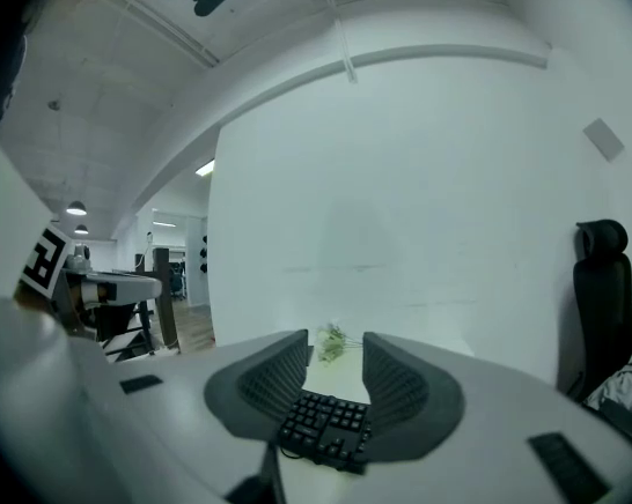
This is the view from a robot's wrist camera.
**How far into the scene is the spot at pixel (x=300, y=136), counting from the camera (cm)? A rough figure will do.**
79

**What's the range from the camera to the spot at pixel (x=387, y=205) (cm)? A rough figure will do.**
61

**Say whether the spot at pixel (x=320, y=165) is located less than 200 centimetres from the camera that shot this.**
yes

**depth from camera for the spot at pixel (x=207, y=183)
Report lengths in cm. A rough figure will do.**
354

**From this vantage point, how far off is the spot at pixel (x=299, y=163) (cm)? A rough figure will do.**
78

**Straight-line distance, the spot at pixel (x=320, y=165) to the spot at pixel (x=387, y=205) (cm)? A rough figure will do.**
35

